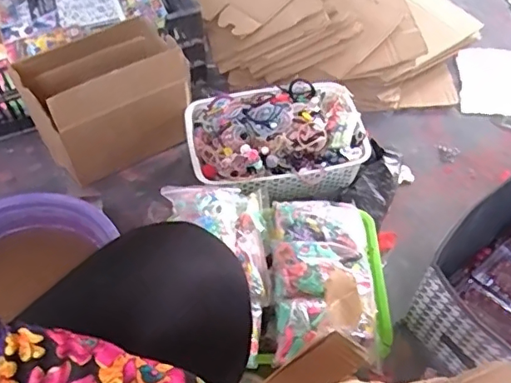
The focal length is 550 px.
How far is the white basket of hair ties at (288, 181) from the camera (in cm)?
93.3
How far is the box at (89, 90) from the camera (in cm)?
93.8
